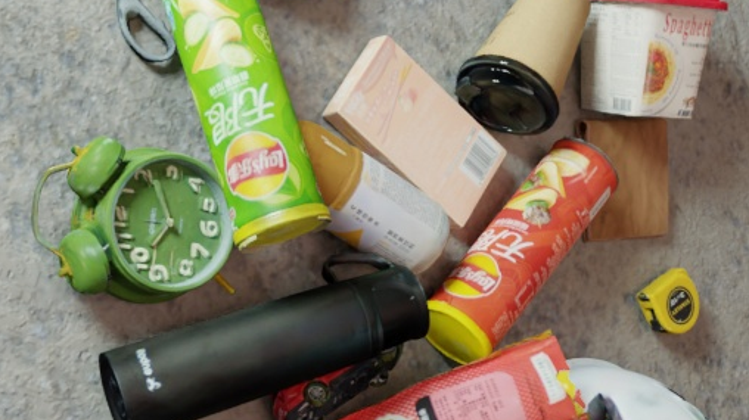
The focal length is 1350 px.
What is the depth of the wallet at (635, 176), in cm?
126.1
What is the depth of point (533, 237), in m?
1.12
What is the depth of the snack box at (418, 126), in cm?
113.4
